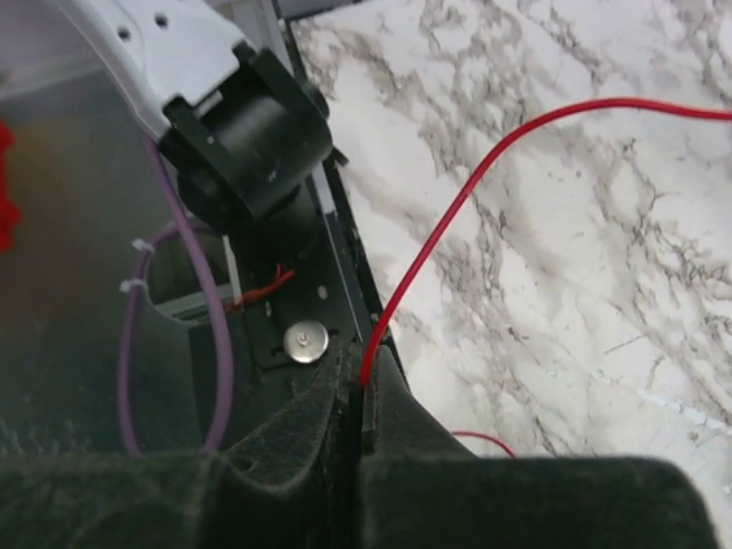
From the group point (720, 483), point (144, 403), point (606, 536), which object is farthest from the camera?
point (144, 403)

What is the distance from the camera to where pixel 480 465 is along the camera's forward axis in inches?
1.30

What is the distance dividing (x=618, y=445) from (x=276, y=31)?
45.6 centimetres

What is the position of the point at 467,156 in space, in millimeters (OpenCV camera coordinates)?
(78, -90, 434)

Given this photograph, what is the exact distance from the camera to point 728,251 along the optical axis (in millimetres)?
365

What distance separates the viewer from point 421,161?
1.435 feet

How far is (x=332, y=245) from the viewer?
16.08 inches

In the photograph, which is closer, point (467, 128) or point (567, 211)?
point (567, 211)

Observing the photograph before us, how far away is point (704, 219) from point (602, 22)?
0.690 ft

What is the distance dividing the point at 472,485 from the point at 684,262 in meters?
0.392

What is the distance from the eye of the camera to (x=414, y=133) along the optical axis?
45.2 cm

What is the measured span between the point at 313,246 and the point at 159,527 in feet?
1.230

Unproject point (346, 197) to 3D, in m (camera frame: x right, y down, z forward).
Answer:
(-0.014, -0.059, 0.432)

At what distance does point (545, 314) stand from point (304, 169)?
17.9 centimetres

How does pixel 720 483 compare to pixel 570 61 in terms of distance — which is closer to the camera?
pixel 720 483

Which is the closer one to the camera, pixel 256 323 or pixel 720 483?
pixel 720 483

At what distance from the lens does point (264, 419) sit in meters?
0.353

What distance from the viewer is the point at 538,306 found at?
0.366 m

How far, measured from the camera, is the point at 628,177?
1.325 ft

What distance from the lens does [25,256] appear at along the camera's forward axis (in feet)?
1.459

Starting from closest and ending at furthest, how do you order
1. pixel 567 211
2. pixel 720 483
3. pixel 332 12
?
1. pixel 720 483
2. pixel 567 211
3. pixel 332 12

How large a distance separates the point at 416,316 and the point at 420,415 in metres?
0.282

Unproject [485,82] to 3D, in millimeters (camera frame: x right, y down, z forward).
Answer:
(100, -159, 468)
